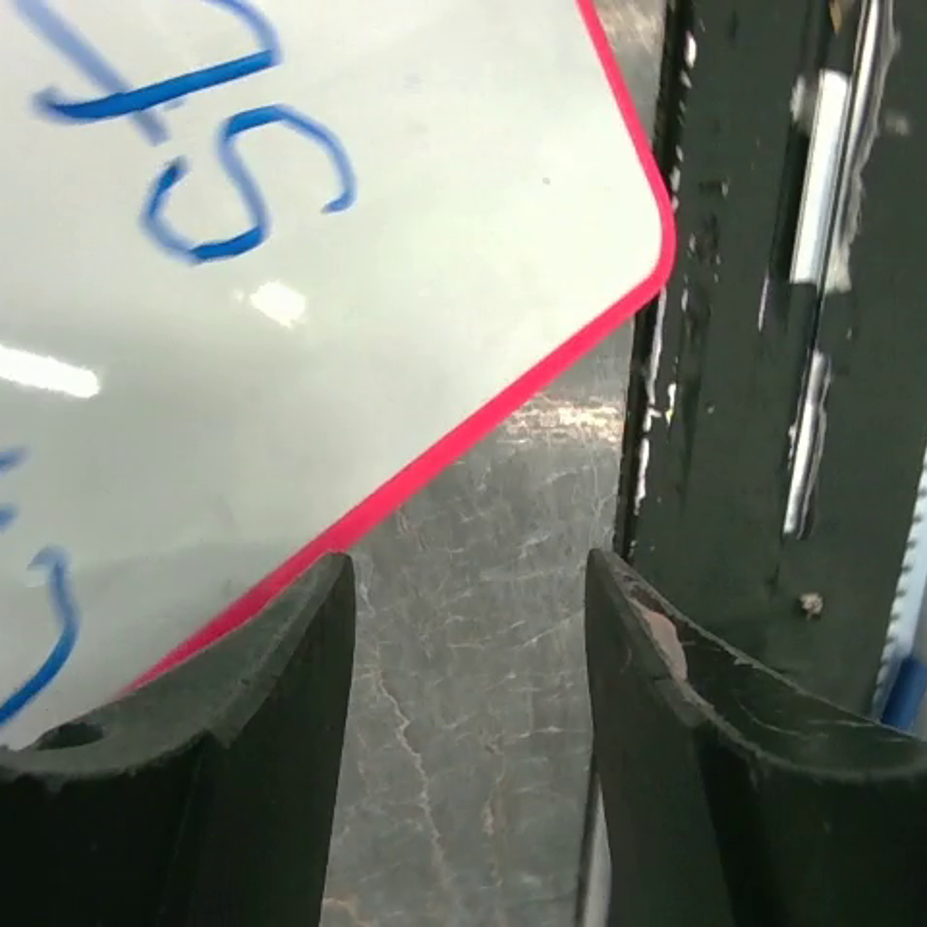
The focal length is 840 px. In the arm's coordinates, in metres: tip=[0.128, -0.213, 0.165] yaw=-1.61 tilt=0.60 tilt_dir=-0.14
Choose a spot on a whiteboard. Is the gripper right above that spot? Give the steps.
Whiteboard: pixel (120, 271)
Where the gripper would land: (442, 395)
Error right in the picture ≈ -0.062 m
Error up in the picture ≈ 0.052 m
Picture right, in the arm's axes = (cos(yaw), sin(yaw)) = (cos(-1.61), sin(-1.61)) = (-0.039, -0.999)
Picture up, in the arm's axes = (-sin(yaw), cos(yaw)) = (0.999, -0.039)
Move = error right · picture right + error up · picture up = -0.062 · (-0.039, -0.999) + 0.052 · (0.999, -0.039) = (0.054, 0.060) m
Goal = tip + move = (0.128, -0.213) + (0.054, 0.060) = (0.182, -0.153) m
Distance to move = √(0.054² + 0.060²) = 0.081 m
Lined up (within 0.02 m)? 0.081 ≥ 0.02, so no
